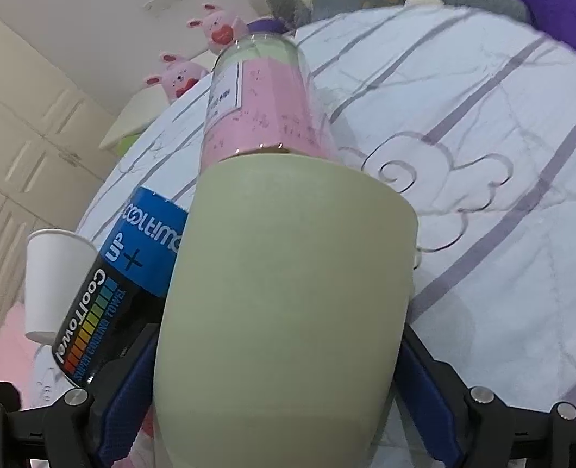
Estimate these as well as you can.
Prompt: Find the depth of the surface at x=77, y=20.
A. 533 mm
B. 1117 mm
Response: B.

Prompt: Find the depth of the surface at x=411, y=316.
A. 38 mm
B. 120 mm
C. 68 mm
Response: B.

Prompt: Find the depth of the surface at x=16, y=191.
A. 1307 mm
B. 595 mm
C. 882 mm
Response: A.

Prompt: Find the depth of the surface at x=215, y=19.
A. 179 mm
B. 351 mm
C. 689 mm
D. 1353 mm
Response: C.

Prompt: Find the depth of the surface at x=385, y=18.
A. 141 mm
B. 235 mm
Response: B.

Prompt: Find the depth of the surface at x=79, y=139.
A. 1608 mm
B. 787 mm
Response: A.

